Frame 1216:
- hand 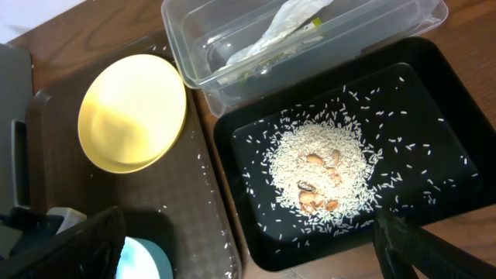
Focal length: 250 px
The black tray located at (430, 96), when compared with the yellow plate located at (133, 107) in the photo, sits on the right.
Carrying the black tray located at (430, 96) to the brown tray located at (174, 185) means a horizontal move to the left in the frame.
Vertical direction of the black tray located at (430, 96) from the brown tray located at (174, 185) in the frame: up
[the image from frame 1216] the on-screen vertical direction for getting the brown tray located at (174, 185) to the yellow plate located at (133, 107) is up
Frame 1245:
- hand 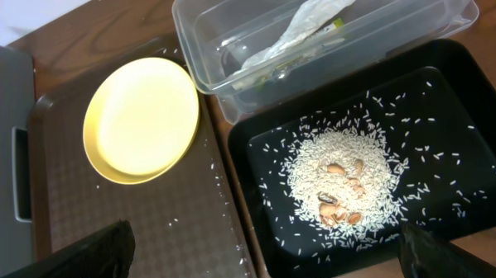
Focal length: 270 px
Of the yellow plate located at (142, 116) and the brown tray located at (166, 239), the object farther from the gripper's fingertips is the yellow plate.
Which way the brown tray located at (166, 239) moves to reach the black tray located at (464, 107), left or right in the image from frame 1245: right.
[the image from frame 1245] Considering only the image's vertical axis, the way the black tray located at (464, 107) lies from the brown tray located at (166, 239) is up.
